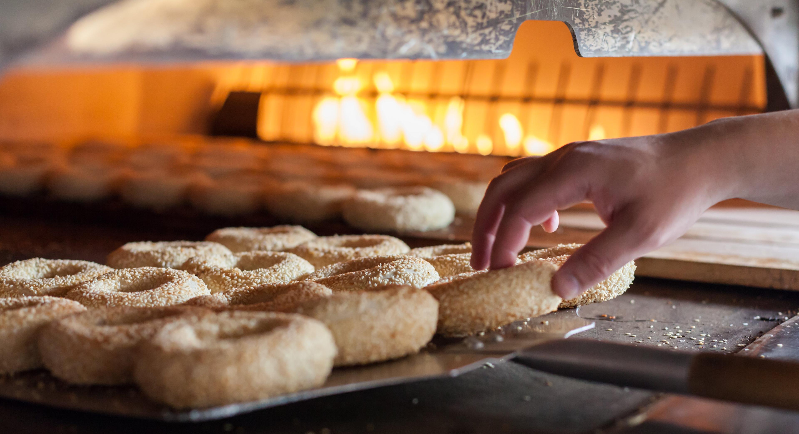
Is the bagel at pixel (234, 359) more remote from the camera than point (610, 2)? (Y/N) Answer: N.
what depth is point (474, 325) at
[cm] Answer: I'd say 60.7 centimeters.
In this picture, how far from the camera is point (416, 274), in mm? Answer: 688 millimeters, roughly.
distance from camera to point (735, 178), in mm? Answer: Around 593 millimeters.
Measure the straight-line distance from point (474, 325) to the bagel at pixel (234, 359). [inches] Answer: About 6.5 inches.
